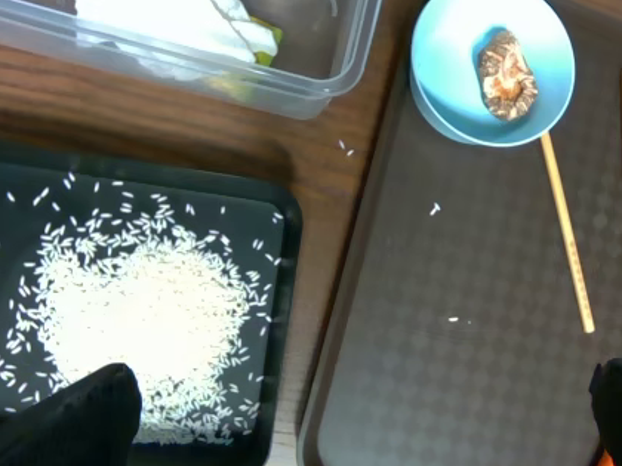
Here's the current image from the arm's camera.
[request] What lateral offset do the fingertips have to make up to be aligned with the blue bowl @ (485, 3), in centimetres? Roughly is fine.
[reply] Right by 9 cm
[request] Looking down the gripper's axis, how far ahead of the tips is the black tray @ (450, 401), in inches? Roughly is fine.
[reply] About 7 in
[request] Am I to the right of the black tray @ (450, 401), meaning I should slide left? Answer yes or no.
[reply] No
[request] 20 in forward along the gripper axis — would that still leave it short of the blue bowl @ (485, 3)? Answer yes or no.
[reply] No
